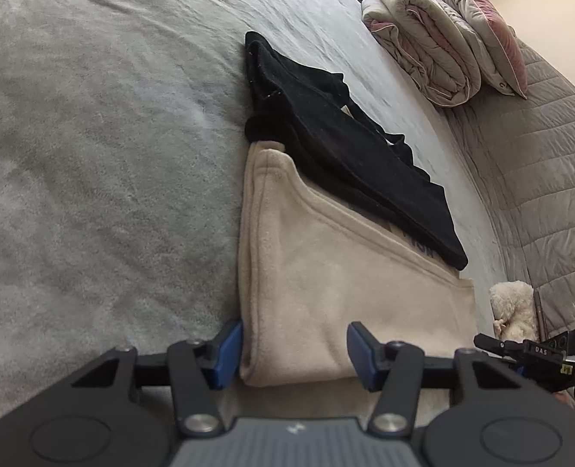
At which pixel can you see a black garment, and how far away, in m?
[343, 143], 0.294 m

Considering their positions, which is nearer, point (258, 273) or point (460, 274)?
point (258, 273)

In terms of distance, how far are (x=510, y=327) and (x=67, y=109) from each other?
78.7 cm

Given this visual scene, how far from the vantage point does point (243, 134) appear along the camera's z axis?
21.2cm

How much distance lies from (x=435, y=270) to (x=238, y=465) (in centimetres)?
35.1

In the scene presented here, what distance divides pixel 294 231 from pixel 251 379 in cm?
9.2

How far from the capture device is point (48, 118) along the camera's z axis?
0.114 meters

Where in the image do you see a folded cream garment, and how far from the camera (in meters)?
(326,277), 0.200 meters

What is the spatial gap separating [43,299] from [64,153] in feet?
0.216

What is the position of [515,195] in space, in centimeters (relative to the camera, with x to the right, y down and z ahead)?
(75.1, -13.7, 87.1)

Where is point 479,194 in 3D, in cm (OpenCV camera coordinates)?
(61.1, -13.3, 89.7)

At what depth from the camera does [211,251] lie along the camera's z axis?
0.514 feet

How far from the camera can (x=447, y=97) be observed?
1045mm

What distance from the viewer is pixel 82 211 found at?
11.5 centimetres

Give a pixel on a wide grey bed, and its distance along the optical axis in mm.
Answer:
(84, 143), 125 mm

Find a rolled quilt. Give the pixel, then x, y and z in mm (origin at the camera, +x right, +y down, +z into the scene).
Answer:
[425,52], at (488, -658, 953)

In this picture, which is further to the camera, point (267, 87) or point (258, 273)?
point (267, 87)

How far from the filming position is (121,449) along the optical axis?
0.045 meters

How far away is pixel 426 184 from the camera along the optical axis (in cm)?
45.5

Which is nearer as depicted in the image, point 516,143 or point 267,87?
point 267,87

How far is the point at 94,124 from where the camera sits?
0.132 m
